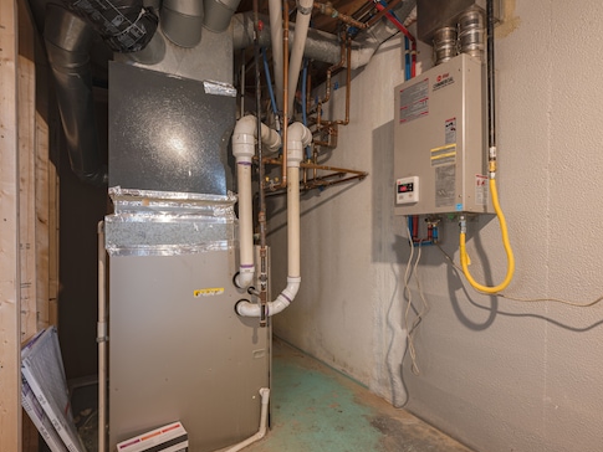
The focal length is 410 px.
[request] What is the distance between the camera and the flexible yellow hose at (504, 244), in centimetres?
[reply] 141.2
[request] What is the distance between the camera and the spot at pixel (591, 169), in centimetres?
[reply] 126.0
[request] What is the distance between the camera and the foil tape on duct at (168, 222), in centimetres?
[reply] 153.1
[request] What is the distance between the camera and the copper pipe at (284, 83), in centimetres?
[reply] 175.3
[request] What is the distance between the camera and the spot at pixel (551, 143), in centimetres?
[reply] 135.8
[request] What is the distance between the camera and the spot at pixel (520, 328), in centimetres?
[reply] 143.6
